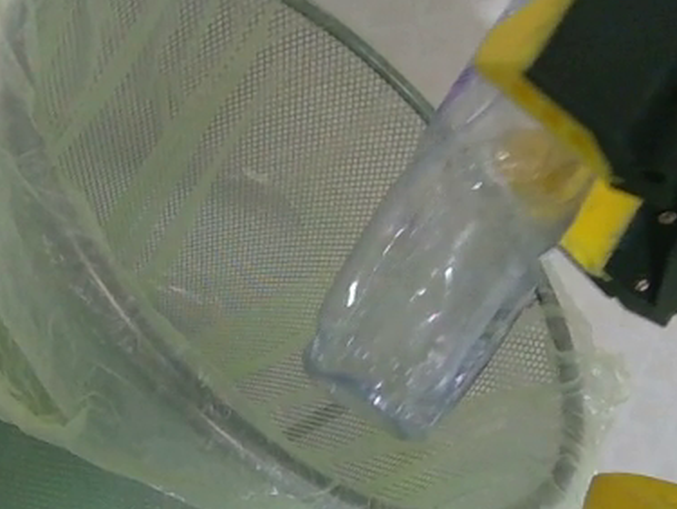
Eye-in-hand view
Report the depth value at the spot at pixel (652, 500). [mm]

83 millimeters

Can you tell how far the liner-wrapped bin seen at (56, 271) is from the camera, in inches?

6.1 inches

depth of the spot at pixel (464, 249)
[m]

0.224 meters

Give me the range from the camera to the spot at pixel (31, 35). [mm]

179 millimeters

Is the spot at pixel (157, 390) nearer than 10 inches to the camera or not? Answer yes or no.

yes

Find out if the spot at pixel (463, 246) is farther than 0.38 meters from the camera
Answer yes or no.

no

